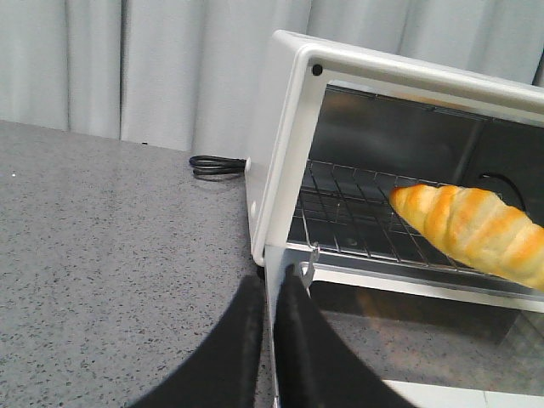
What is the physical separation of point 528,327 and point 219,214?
32.2 cm

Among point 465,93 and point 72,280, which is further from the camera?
point 72,280

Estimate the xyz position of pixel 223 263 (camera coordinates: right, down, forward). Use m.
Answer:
(-0.045, 0.070, 0.386)

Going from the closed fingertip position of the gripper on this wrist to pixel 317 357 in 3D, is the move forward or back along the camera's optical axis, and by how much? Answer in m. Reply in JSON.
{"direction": "back", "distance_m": 0.042}

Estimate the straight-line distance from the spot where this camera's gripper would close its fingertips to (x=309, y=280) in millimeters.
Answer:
182

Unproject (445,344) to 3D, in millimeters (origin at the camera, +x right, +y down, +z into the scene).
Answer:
(141, 128, 343)

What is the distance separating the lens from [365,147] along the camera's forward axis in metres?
0.536

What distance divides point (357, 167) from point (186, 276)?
0.904 ft

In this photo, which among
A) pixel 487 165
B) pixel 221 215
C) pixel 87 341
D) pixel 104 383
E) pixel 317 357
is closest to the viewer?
pixel 317 357

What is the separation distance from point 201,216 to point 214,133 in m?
0.229

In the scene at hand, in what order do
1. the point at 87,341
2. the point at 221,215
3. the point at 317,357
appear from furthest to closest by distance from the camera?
the point at 221,215 → the point at 87,341 → the point at 317,357

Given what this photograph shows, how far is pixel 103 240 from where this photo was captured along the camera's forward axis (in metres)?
0.382

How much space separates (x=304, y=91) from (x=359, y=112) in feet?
0.777

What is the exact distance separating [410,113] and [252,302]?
47.6cm

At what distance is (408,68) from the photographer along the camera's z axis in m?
0.290

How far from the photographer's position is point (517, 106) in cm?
31.4

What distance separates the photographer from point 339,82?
316 mm

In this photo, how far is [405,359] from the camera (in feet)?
1.045

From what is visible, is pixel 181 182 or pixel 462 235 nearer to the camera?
pixel 462 235

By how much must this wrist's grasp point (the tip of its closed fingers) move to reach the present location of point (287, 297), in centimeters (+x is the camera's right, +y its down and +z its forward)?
(0.4, -0.7, -1.9)

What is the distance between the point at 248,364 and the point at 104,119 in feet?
1.978

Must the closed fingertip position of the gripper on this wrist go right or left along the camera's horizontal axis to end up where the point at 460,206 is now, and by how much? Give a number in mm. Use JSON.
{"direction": "right", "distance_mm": 140}

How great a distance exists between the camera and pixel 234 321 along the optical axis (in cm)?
8.5

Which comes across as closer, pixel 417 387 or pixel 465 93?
pixel 417 387

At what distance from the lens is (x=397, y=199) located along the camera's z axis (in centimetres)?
36.3

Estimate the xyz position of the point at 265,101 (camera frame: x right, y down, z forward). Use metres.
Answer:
(-0.007, -0.087, 0.429)

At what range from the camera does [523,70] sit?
26.67 inches
